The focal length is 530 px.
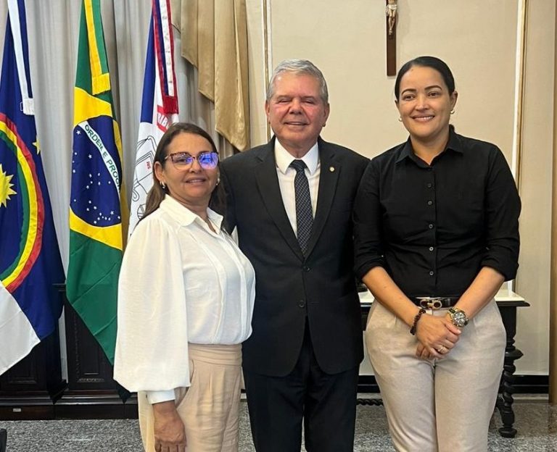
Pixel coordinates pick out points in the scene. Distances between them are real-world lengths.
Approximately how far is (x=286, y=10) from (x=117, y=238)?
5.59 feet

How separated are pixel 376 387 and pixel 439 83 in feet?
7.81

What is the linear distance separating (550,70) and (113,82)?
8.70 feet

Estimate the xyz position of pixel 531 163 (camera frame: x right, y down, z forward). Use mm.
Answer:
(1553, -385, 3275)

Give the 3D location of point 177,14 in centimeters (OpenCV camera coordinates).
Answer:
(-61, -127, 319)

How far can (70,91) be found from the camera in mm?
3320

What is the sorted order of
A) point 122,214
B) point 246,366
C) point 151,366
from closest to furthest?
point 151,366
point 246,366
point 122,214

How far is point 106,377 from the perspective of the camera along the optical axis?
10.2 feet

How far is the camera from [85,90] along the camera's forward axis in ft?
9.45

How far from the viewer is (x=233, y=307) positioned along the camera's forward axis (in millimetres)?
1514

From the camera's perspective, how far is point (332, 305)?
5.64 ft

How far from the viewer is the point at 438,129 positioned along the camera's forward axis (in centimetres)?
155

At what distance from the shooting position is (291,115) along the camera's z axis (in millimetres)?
1714

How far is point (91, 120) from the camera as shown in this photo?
289 cm

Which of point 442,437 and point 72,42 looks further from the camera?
point 72,42

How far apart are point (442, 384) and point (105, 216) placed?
203cm

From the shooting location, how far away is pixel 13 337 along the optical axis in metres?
2.86

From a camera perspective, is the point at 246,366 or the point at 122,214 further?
the point at 122,214

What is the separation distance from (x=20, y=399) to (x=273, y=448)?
2.02 m

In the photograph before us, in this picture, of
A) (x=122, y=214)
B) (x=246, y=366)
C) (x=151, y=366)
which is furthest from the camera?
(x=122, y=214)

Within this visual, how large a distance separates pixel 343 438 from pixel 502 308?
4.42ft

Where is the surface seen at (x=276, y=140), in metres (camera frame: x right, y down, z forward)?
(-0.01, -0.29, 1.83)
